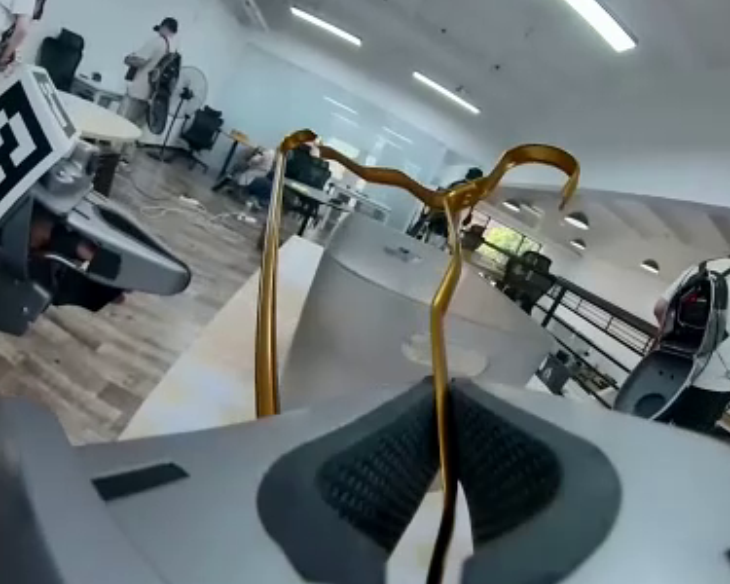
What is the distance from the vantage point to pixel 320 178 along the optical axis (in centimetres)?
577.2

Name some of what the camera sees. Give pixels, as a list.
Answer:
- gold wire (438,331)

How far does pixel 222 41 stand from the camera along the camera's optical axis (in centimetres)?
466.9

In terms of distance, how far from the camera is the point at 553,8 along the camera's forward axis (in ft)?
6.52

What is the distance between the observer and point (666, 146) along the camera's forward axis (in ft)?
6.06

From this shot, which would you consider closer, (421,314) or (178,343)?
(421,314)

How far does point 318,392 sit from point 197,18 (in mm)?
6625

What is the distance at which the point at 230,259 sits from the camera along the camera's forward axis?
2910mm

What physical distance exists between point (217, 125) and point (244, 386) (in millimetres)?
6595

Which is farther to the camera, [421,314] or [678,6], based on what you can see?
[678,6]

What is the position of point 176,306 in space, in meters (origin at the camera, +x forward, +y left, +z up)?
(1.924, 1.256, -0.133)

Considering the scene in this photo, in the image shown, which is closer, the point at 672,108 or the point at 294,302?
the point at 294,302

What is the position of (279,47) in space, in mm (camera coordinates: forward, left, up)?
(5138, 2175, 5080)

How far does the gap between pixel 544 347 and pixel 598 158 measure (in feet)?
13.96

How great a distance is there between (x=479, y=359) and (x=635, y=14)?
3.81 m

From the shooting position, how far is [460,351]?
10.23 inches

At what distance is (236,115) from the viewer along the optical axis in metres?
5.68

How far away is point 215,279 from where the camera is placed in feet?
8.10
